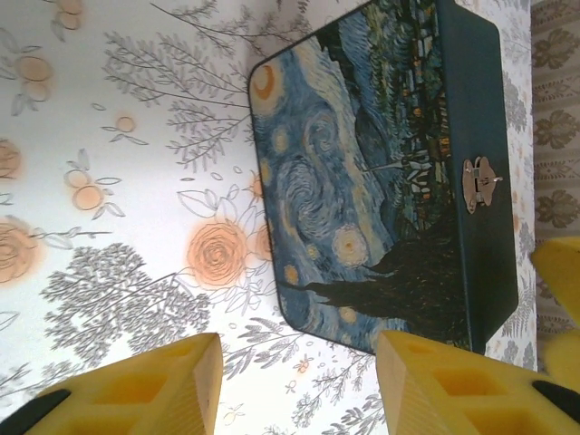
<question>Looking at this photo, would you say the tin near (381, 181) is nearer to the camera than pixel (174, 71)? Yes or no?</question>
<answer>yes</answer>
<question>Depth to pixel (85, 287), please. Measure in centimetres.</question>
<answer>17.0</answer>
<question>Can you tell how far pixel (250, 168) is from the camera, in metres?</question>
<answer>0.231</answer>
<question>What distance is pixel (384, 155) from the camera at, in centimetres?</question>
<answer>16.1</answer>
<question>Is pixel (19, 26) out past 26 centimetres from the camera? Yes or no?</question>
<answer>no</answer>
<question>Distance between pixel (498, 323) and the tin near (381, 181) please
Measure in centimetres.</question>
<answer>9.0</answer>
